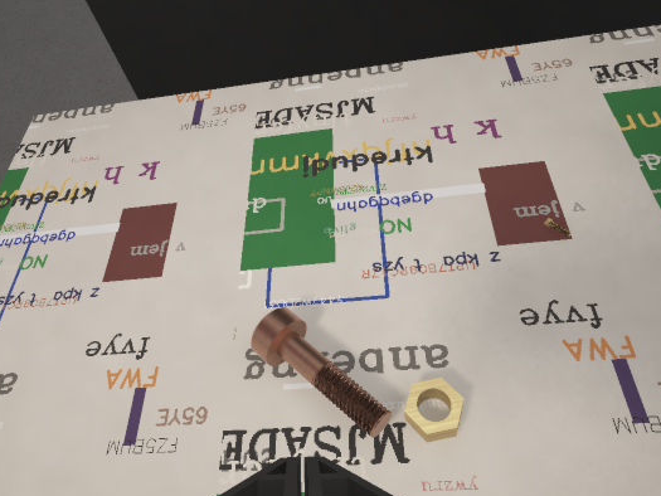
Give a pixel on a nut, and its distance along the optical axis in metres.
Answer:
(435,393), 0.281 metres

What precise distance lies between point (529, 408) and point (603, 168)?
173 millimetres

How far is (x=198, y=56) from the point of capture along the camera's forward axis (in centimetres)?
68.7

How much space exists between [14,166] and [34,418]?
23.9cm

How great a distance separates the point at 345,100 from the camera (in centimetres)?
43.6

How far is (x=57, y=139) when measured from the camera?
18.28 inches

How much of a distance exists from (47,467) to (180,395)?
0.080 m

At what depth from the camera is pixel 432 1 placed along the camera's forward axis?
2.087ft

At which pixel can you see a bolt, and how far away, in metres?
(316, 368), 0.281 metres

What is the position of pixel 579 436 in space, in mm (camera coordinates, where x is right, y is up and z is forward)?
(118, -89, 267)

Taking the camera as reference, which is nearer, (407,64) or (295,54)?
(407,64)

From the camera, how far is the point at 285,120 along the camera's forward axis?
1.421 ft

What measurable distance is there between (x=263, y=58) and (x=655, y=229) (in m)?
0.516

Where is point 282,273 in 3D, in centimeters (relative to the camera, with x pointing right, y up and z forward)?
(-3.1, -1.6, 34.6)

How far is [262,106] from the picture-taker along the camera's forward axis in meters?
0.448

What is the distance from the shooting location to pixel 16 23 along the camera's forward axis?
2.242 metres

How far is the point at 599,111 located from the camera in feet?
1.271
